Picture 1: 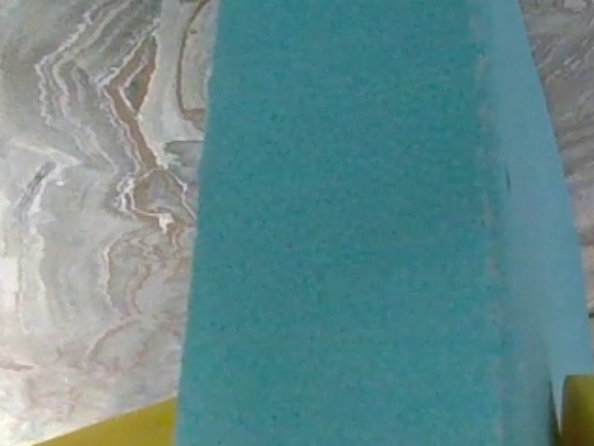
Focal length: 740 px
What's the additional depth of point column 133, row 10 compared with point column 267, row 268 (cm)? 4.8
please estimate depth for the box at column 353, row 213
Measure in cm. 6.3
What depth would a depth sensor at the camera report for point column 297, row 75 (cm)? 6.9
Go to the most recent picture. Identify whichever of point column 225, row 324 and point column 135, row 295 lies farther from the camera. point column 135, row 295
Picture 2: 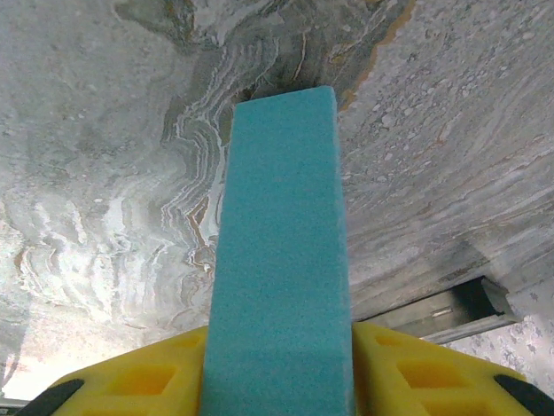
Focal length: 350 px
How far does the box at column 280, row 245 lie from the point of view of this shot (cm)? 7.5
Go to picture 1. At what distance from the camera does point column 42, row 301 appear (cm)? 21.9
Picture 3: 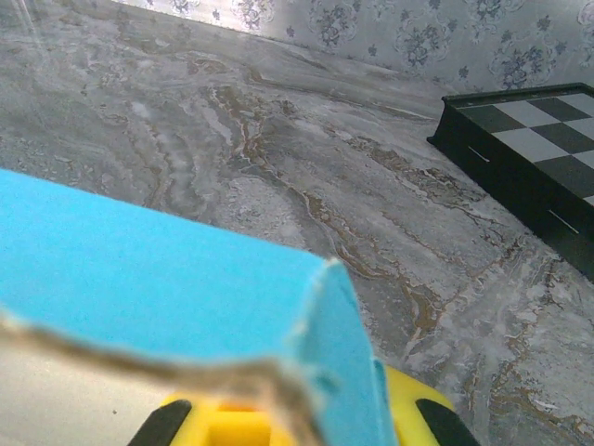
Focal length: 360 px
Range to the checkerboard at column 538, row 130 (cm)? 28.4
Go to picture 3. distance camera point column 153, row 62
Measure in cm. 41.0
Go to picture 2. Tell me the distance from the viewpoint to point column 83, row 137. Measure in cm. 10.0
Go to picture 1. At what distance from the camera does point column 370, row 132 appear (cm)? 6.5
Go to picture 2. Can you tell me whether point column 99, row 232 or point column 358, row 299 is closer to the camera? point column 99, row 232
